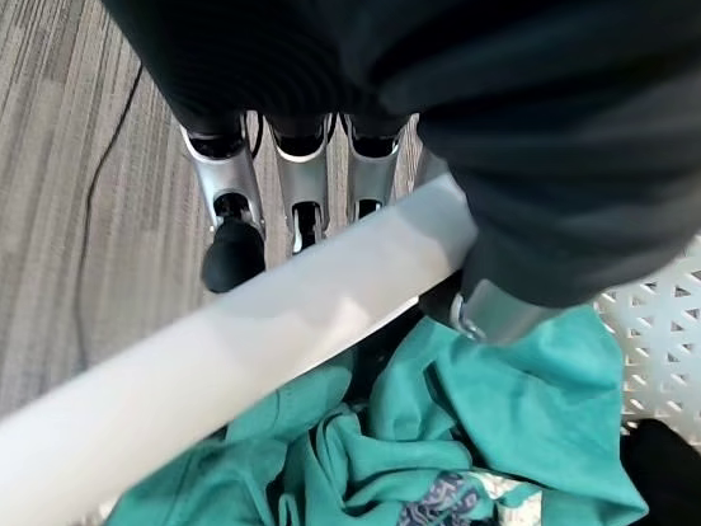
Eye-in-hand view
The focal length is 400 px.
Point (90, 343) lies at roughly 57.3 centimetres from the camera.
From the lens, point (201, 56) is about 6.9 centimetres away.
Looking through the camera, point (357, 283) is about 10.3 centimetres away.
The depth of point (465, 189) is 7.8 centimetres.
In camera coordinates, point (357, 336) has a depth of 10.5 centimetres.
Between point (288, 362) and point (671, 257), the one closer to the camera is point (671, 257).
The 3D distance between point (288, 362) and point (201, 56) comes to 6.7 centimetres.
